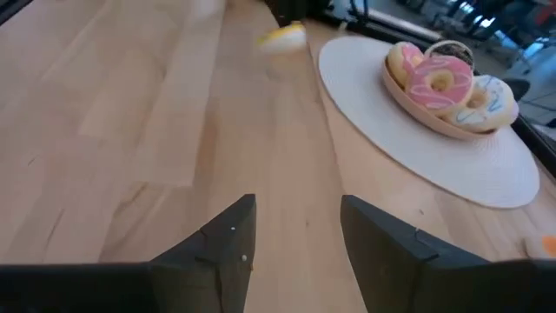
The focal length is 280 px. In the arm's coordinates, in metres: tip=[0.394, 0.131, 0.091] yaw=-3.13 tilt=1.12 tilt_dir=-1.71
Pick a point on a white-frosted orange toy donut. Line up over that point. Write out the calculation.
White-frosted orange toy donut: pixel (489, 112)
Spot straight below the gripper: (244, 291)
Offset right in the picture ≈ 0.293 m
Offset up in the picture ≈ 0.232 m
Picture right, in the arm's axes = (cos(yaw), sin(yaw)) = (cos(-3.13), sin(-3.13)) = (-1.000, -0.012)
Picture up, in the arm's axes = (-sin(yaw), cos(yaw)) = (0.012, -1.000)
Move = offset right · picture right + offset up · picture up = 0.293 · (-1.000, -0.012) + 0.232 · (0.012, -1.000) = (-0.290, -0.236) m
New position = tip + move = (0.394, 0.131) + (-0.290, -0.236) = (0.104, -0.105) m
Length of the move = √((-0.290)² + (-0.236)²) = 0.374 m
Lined up before moving (within 0.02 m)? 0.374 ≥ 0.02, so no
